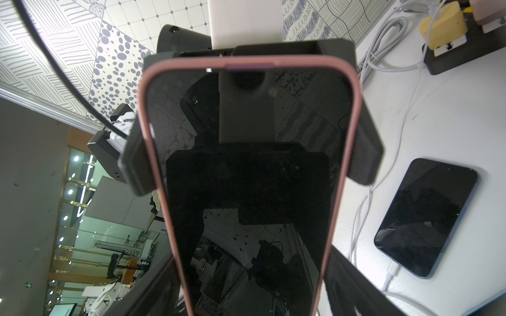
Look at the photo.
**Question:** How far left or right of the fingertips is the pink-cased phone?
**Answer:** left: 1.8 cm

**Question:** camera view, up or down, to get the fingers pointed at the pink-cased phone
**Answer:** up

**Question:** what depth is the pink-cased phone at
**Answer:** 5.8 cm

